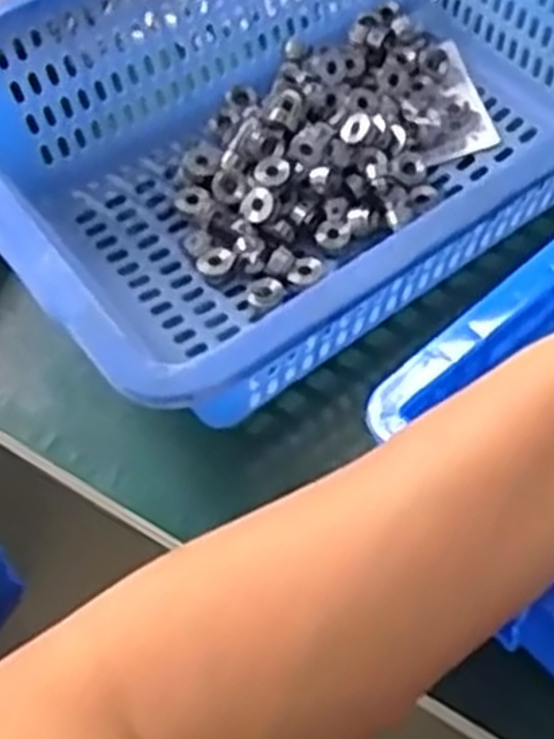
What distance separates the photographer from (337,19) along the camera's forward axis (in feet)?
2.17

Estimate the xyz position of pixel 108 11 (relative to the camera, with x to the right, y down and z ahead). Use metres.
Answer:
(-0.095, -0.202, 0.577)

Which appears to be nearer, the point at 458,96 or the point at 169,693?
the point at 169,693

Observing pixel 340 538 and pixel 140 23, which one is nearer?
pixel 340 538

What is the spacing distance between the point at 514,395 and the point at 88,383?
0.28m

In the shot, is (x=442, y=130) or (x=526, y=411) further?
(x=442, y=130)

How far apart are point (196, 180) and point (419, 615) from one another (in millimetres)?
336

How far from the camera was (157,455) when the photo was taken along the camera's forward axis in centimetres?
53.7

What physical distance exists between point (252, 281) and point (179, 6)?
169 millimetres

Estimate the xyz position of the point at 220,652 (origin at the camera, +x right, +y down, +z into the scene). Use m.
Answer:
(-0.017, 0.089, 0.332)

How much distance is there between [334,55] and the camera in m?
0.62

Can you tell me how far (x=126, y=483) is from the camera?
0.53 m

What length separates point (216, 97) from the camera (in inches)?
25.19

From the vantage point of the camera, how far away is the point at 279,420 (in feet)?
1.78

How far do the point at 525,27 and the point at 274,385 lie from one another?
10.95 inches

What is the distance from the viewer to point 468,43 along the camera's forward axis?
63.5 centimetres

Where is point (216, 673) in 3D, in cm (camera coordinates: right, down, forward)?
(-1.9, 9.5, 33.1)

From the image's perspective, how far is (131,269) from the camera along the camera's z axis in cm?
58.8

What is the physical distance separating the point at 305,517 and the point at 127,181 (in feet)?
1.09

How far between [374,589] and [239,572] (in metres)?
0.04

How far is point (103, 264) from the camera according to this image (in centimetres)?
59.0
